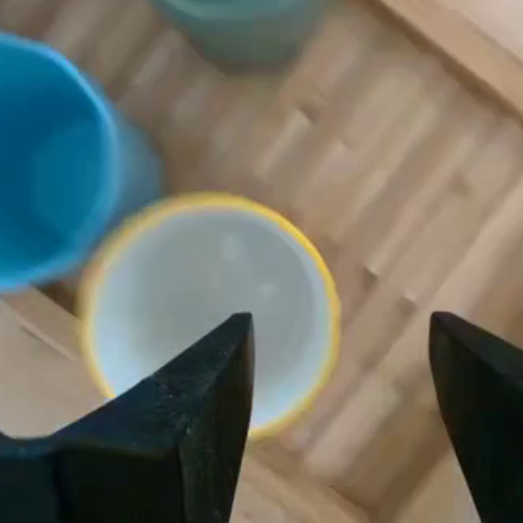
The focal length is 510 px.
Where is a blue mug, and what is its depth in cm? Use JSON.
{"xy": [13, 168], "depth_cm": 24.9}
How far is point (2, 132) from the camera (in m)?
0.232
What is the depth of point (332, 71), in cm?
27.3
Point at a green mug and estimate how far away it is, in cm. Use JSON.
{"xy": [243, 5], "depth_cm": 17.3}
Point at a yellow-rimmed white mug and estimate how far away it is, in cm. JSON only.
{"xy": [207, 257], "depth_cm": 17.4}
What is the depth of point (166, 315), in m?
0.177
